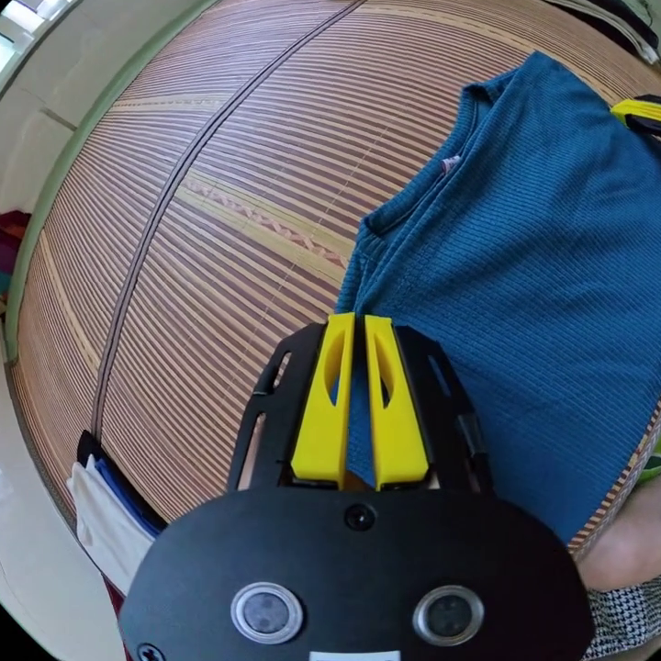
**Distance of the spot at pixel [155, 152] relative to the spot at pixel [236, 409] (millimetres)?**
554 mm.

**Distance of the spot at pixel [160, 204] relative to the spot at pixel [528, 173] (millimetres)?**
582 mm.

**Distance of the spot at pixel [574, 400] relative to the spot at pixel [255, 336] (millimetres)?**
400 mm.

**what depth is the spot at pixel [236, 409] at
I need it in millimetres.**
328 mm.

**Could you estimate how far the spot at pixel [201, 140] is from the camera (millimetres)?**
363 mm.

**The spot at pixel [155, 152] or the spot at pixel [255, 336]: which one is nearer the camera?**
The spot at pixel [255, 336].

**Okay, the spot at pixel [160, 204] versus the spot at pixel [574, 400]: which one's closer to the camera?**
The spot at pixel [574, 400].

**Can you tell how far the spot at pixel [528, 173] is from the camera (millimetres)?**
221 mm.

